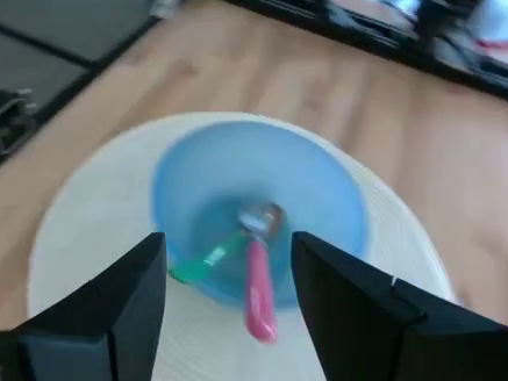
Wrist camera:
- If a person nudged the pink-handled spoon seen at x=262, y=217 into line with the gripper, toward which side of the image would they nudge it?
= left
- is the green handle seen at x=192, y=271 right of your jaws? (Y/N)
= N.
